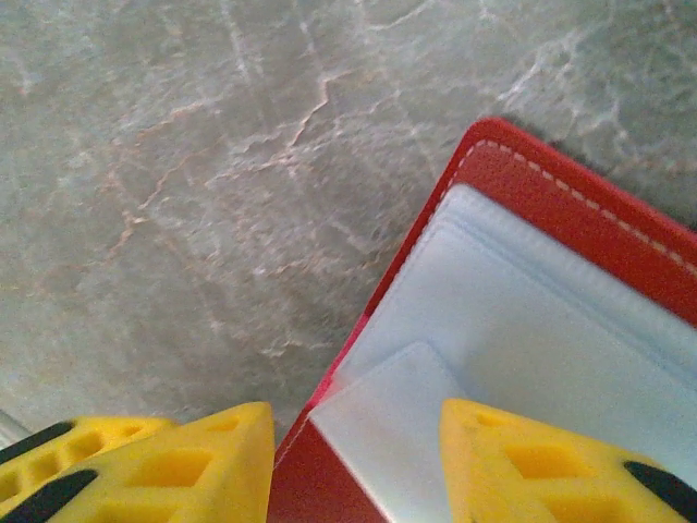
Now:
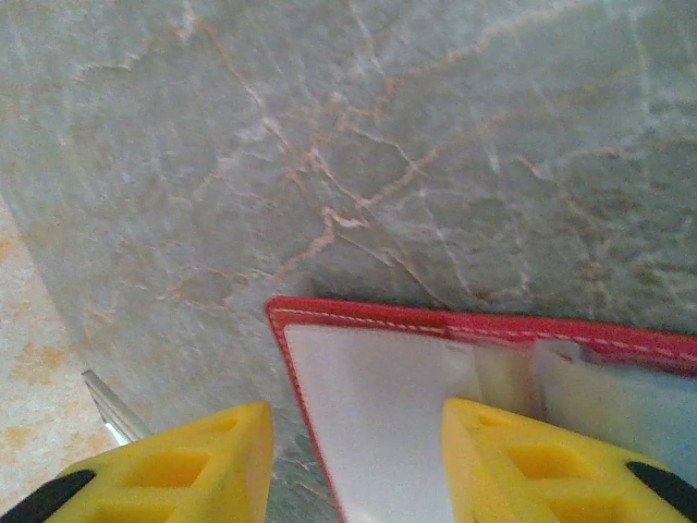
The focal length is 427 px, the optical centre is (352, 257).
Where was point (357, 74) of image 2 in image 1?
[124, 129]
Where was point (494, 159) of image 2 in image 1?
[189, 179]
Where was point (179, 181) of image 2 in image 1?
[33, 195]
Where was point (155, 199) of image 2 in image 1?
[17, 210]
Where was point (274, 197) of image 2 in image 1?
[95, 205]
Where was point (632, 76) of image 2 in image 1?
[224, 140]
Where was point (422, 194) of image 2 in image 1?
[166, 199]
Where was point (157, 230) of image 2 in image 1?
[21, 236]
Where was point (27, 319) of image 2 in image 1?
out of view
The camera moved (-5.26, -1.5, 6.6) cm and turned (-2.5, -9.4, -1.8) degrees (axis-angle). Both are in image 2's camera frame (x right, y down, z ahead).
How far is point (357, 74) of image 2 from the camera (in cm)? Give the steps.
Match in image 1: (124, 129)
Lens distortion: small
With the camera's turn undone = (124, 129) rotated by (2.5, 9.4, 1.8) degrees = (209, 112)
Shift in x = 209 - 357 = -148 px
Pixels from centre = 209 - 352 = -143 px
Depth = (focal length · move right - pixels from centre · move ahead) / shift = (427 · (-5.26) - (-143) · 6.6) / (-148) = (-2246.02 - (-943.8)) / (-148) = -1302.22 / (-148) = 8.8 cm
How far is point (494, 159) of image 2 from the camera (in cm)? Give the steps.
Match in image 1: (189, 179)
Lens distortion: small
With the camera's turn undone = (189, 179) rotated by (2.5, 9.4, 1.8) degrees = (267, 160)
Shift in x = 267 - 494 = -227 px
Pixels from centre = 267 - 352 = -85 px
Depth = (focal length · move right - pixels from centre · move ahead) / shift = (427 · (-5.26) - (-85) · 6.6) / (-227) = (-2246.02 - (-561)) / (-227) = -1685.02 / (-227) = 7.4 cm
